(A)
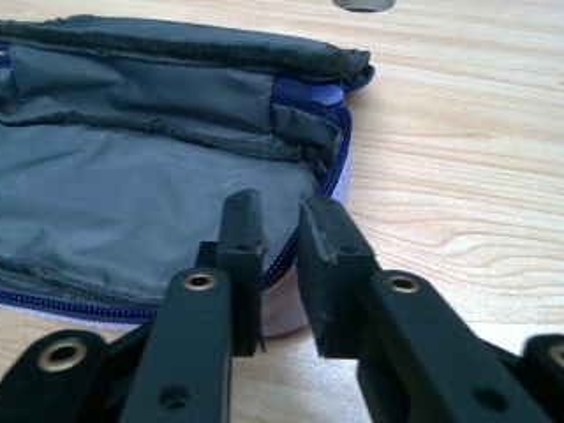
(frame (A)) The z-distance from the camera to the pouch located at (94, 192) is 16.2cm.
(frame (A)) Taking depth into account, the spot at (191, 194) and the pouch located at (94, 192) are 4.4cm apart.
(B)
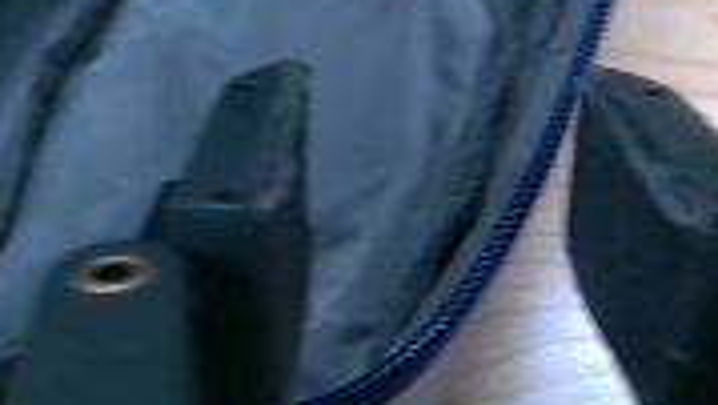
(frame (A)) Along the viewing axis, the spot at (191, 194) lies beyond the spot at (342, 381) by 3.7cm.
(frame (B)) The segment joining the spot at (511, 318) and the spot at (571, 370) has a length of 1.3cm.
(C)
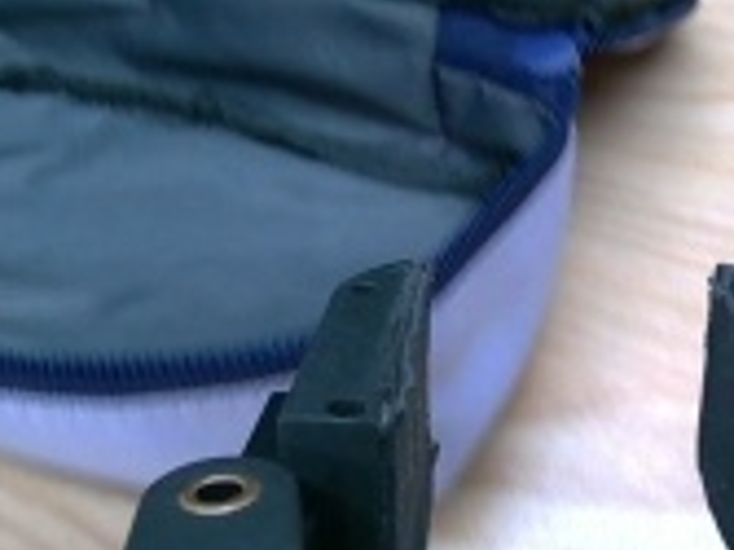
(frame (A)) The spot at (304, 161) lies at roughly 17.2cm from the camera.
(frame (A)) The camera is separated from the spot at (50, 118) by 19.2cm.
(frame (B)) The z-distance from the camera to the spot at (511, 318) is 15.7cm.
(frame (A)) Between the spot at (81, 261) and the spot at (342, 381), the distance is 10.1cm.
